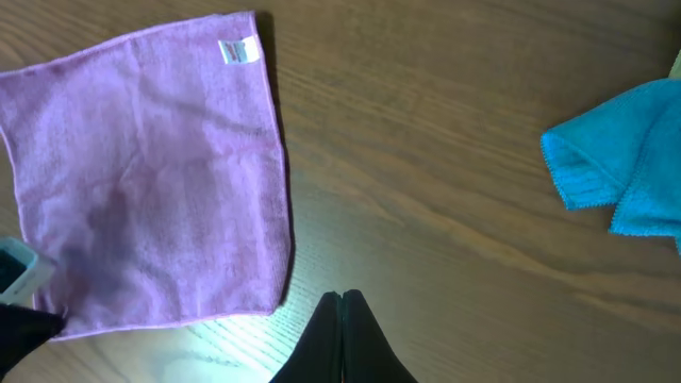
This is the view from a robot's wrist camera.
Of the point at (77, 353) and the point at (628, 90), the one farther from the camera is the point at (77, 353).
Of the point at (30, 181) and the bright blue cloth near (624, 161), the one farther from the camera is the point at (30, 181).
Of the point at (394, 129) and the point at (59, 333), the one farther from the camera is the point at (59, 333).
